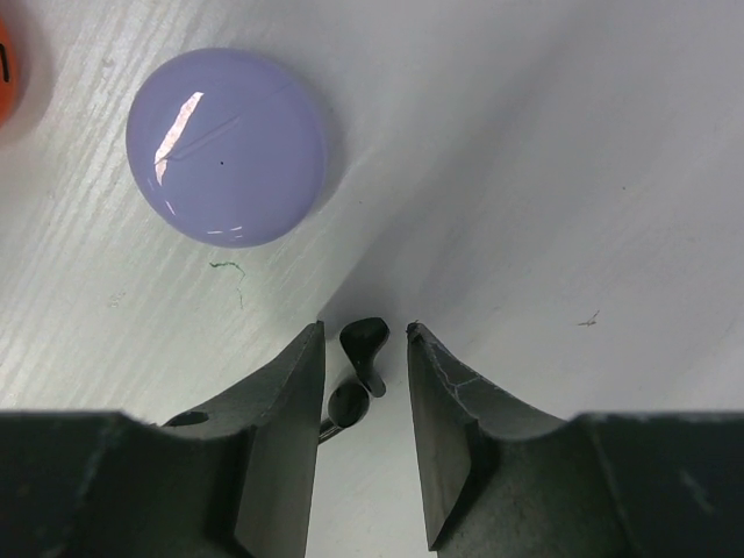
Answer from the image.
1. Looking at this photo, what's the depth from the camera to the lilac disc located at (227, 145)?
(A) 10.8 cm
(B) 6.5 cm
(A) 10.8 cm
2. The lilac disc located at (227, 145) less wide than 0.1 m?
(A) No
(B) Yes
(B) Yes
